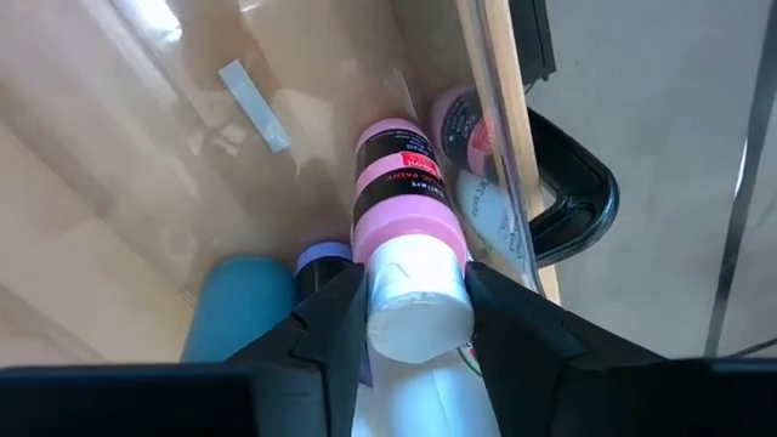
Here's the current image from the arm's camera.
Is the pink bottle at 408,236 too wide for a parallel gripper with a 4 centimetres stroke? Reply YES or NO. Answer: NO
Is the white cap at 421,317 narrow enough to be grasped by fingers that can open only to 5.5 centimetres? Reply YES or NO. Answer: YES
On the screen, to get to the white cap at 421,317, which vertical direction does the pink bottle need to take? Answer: down
